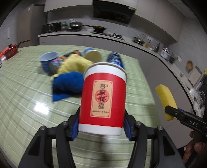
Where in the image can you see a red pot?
(11, 51)

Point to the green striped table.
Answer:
(25, 90)

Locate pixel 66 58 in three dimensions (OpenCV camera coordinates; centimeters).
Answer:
(-11.6, -10.1, 23.7)

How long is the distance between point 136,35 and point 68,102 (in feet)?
7.228

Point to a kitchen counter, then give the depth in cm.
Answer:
[90, 34], 128.5 cm

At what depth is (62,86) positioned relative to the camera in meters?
0.176

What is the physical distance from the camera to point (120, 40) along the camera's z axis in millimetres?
1312

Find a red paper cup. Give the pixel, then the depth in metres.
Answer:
[103, 98], 0.078 metres

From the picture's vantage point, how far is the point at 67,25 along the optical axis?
4.191 ft

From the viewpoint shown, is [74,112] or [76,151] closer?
[76,151]

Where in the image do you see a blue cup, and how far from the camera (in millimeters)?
(48, 60), 210 millimeters

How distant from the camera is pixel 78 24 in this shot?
1.302 metres

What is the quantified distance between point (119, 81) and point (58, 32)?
6.767 ft

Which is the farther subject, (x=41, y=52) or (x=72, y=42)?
(x=72, y=42)

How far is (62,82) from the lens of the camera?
173 mm

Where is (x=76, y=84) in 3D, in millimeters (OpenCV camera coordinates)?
(-58, -10, 181)

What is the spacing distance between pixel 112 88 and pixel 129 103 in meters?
0.153

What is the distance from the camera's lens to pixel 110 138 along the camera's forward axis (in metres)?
0.139

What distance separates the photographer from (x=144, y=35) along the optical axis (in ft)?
4.775

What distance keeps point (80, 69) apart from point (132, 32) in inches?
81.50

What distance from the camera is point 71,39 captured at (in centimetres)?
135.7
